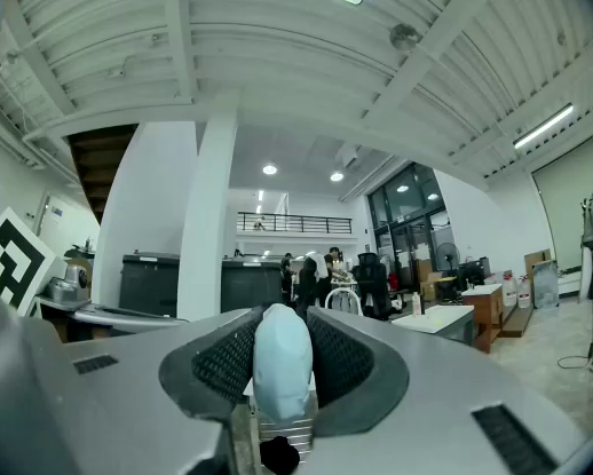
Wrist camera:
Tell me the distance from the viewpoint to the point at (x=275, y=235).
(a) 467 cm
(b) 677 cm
(b) 677 cm
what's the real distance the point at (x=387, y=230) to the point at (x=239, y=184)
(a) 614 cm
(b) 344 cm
(a) 614 cm
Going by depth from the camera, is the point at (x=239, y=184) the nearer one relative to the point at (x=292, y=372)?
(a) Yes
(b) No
(b) No
